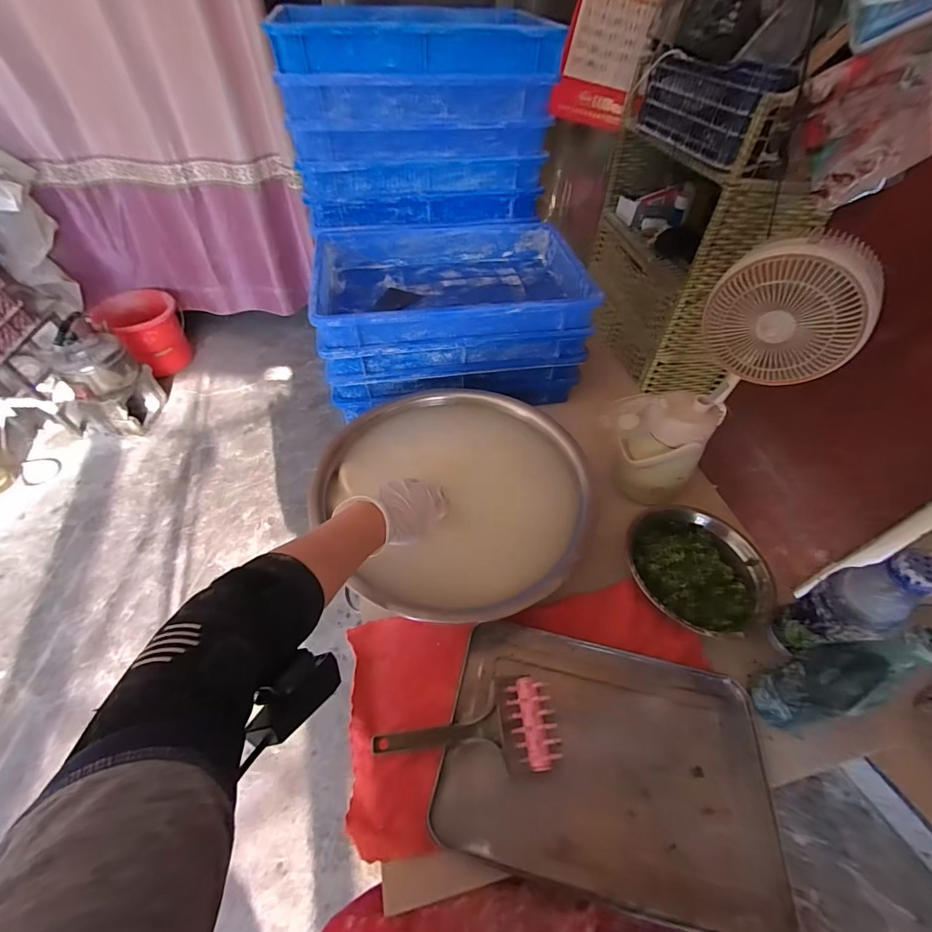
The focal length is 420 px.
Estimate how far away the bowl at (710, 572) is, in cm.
57.6
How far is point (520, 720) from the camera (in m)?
0.447
